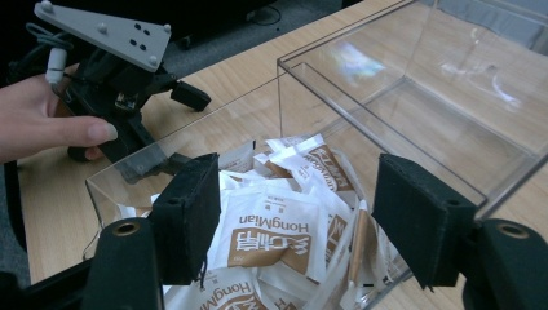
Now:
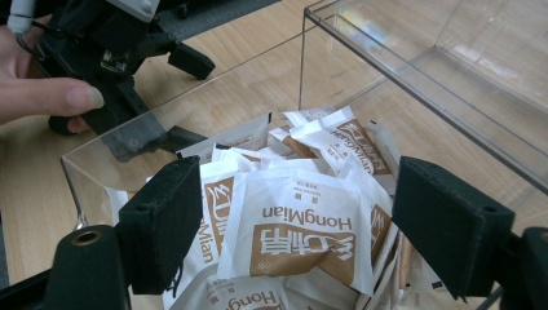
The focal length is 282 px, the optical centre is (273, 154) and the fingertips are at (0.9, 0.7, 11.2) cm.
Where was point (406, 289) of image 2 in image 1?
[358, 283]
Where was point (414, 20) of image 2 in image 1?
[385, 54]
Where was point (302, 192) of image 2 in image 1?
[271, 204]
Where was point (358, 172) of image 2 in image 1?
[320, 188]
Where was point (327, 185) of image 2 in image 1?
[292, 199]
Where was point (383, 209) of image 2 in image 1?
[340, 218]
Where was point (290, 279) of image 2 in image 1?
[262, 273]
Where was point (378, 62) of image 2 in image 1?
[333, 105]
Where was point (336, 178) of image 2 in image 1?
[300, 194]
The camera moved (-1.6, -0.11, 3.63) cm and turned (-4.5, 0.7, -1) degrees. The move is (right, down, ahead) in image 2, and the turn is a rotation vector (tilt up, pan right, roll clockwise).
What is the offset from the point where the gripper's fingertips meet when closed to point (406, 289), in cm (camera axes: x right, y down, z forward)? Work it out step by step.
In image 1: (358, 283)
Lens distortion: small
Without the rotation = (358, 283) rotated by (4.5, -0.7, 1) degrees = (350, 258)
Disparity in x = 350 - 406 = -56 px
Pixels from centre = 350 - 273 = 77 px
Depth = (focal length * move right - pixels from centre * move ahead) / disparity = (282 * (-1.6) - 77 * 3.63) / (-56) = (-451.2 - 279.51) / (-56) = -730.71 / (-56) = 13.0 cm
Right of the camera = (x - centre x) * depth / focal length = (406 - 273) * 13.0 / 282 = 6.1 cm
Down from the camera = (y - centre y) * depth / focal length = (289 - 154) * 13.0 / 282 = 6.2 cm
Offset = (right, down, depth) - fingertips = (6.1, 6.2, 13.0) - (0.9, 0.7, 11.2) = (5.2, 5.5, 1.8) cm
Between the fingers? no
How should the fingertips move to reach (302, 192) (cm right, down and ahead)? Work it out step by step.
In image 1: (271, 204)
Lens distortion: small
Without the rotation = (271, 204) rotated by (4.5, -0.7, 1) degrees = (267, 181)
Disparity in x = 267 - 302 = -35 px
Pixels from centre = 267 - 273 = -6 px
Depth = (focal length * move right - pixels from centre * move ahead) / disparity = (282 * (-1.6) - (-6) * 3.63) / (-35) = (-451.2 - (-21.78)) / (-35) = -429.42 / (-35) = 12.3 cm
Right of the camera = (x - centre x) * depth / focal length = (302 - 273) * 12.3 / 282 = 1.3 cm
Down from the camera = (y - centre y) * depth / focal length = (192 - 154) * 12.3 / 282 = 1.7 cm
Offset = (right, down, depth) - fingertips = (1.3, 1.7, 12.3) - (0.9, 0.7, 11.2) = (0.4, 1.0, 1.1) cm
Between the fingers? maybe
